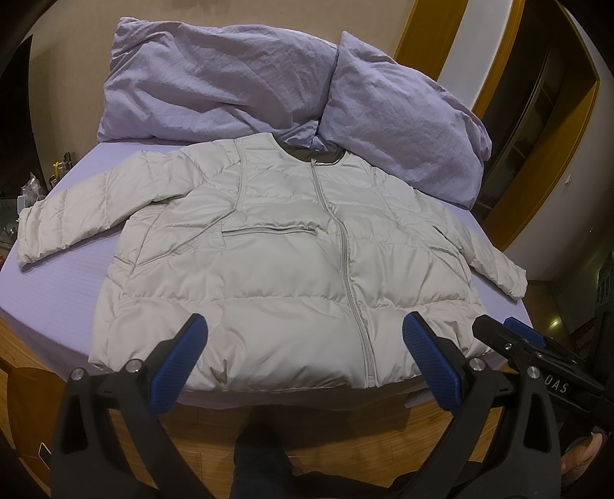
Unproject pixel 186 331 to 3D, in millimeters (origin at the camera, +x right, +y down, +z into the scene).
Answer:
(-53, 36, 91)

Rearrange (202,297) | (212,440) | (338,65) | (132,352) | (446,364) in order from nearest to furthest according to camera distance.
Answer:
(446,364)
(132,352)
(202,297)
(338,65)
(212,440)

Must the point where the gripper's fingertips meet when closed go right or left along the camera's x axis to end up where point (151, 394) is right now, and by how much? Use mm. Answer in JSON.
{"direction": "left", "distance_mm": 52}

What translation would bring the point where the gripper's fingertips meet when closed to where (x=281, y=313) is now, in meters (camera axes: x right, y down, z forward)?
(-0.022, 0.024, 0.084)

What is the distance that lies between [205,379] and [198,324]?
0.092 metres

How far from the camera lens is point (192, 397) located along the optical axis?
0.591 ft

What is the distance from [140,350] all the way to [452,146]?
2.529 ft

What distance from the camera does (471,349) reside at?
24.0 centimetres

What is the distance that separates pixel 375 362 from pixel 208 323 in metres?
0.168

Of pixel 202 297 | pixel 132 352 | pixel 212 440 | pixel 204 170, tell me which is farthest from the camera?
pixel 212 440

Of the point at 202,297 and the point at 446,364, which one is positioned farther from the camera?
the point at 202,297

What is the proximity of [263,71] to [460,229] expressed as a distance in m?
0.568

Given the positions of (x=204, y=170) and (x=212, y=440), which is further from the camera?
(x=212, y=440)

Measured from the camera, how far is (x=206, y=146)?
427mm

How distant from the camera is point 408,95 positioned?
45.8 cm

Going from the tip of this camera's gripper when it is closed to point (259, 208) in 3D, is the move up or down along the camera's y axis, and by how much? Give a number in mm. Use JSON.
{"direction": "up", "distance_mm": 94}

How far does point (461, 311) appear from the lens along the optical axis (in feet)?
0.914

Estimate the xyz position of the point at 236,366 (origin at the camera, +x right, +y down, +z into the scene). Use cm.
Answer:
(-5.4, 9.1, 16.2)

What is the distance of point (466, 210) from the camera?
0.644 metres

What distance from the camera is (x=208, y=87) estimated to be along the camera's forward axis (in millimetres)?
411

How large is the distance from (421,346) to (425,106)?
62.1 cm

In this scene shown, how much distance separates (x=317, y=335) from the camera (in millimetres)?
203

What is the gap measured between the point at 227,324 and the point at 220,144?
40.6 cm

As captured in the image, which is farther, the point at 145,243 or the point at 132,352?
the point at 145,243

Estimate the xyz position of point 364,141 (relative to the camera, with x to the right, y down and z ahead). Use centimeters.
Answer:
(14.7, -26.9, 53.1)

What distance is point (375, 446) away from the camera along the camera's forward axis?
0.712m

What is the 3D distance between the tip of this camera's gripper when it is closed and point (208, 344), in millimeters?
102
